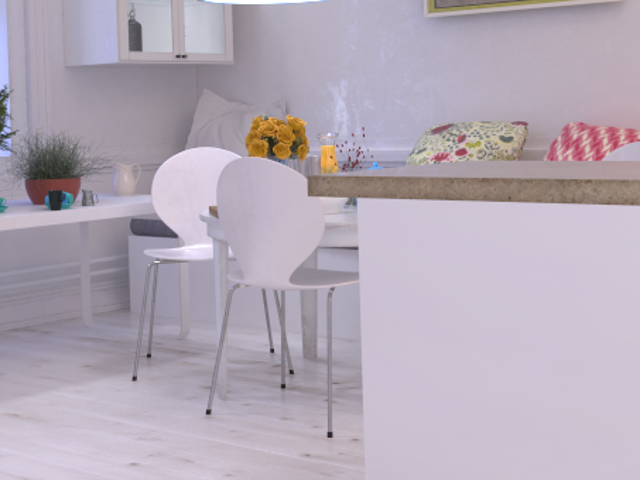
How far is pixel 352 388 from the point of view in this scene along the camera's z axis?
176 inches

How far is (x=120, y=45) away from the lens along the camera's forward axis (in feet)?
19.2

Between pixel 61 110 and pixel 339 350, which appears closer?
pixel 339 350

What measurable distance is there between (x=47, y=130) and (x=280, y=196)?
2531 millimetres

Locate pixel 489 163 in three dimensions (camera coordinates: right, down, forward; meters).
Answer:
(0.41, -0.19, 3.02)

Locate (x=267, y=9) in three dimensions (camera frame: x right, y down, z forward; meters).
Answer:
(-0.27, -1.21, 6.47)

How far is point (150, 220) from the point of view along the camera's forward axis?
20.0 ft

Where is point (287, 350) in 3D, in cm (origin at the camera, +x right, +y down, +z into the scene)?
(-12, 41, 473)

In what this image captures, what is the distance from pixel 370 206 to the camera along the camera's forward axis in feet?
8.51

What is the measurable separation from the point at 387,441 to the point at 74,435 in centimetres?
157

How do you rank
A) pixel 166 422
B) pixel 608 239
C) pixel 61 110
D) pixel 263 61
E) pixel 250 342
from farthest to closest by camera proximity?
pixel 263 61
pixel 61 110
pixel 250 342
pixel 166 422
pixel 608 239

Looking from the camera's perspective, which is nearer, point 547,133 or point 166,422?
point 166,422

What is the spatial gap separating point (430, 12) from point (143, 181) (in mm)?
1796

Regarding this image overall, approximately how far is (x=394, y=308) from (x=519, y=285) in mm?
293

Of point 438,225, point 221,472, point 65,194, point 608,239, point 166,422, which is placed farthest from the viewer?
point 65,194

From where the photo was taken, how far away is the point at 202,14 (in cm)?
628

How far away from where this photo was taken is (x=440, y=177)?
2486mm

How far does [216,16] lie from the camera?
6.36m

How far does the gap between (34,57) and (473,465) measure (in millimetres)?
4046

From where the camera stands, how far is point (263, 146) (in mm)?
4385

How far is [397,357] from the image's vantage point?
2.59 m

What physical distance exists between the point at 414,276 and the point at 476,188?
234 millimetres
